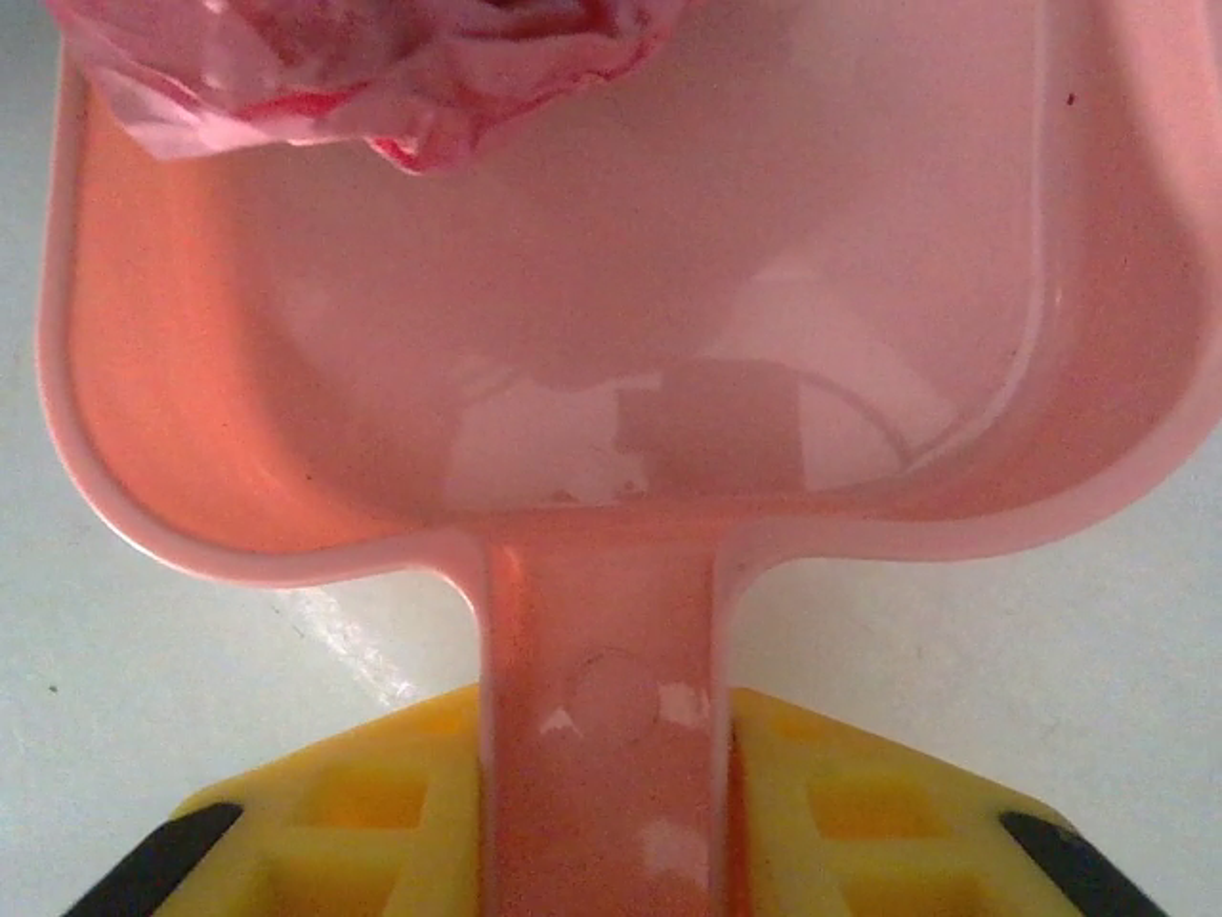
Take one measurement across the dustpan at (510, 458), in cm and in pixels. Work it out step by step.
Physical span ~ 12.1 cm
Endpoints: (62, 458), (1184, 458)
Span in the image = 1184 - 62 = 1122 px
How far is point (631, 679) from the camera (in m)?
0.076
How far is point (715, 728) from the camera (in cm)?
7.4
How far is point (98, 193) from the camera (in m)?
0.096
